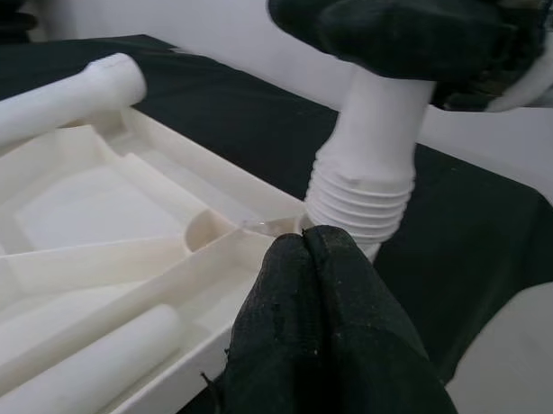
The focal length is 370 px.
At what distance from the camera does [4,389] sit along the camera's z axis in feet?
0.522

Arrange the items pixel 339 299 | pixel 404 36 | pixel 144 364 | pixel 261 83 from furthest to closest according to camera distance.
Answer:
pixel 261 83 → pixel 144 364 → pixel 404 36 → pixel 339 299

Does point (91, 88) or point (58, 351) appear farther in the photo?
point (91, 88)

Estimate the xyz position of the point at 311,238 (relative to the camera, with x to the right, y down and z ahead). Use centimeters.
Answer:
(0.8, 0.8, 8.9)

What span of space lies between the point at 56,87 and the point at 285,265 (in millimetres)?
361

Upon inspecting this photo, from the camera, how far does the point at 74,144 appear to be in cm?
35.2

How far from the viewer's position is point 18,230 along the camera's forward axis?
0.275 metres

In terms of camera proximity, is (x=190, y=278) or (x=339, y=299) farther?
(x=190, y=278)

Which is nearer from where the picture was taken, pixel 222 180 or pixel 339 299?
pixel 339 299

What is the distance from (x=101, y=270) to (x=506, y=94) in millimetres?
243

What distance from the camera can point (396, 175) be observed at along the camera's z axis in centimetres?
19.3

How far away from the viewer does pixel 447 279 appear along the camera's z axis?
0.283 metres

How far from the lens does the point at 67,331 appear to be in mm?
182

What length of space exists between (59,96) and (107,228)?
0.151 meters

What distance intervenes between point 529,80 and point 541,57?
0.011m

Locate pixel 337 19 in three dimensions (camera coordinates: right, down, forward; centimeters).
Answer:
(2.2, -6.6, 12.8)

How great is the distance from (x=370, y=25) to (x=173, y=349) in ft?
0.559

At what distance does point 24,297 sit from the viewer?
8.81 inches

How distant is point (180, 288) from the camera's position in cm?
21.8

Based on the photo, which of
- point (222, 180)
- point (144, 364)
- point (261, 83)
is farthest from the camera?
point (261, 83)

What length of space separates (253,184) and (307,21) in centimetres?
16.3

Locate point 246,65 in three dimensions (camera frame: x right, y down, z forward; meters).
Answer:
(-0.055, -0.262, 0.679)

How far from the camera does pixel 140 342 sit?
0.584ft
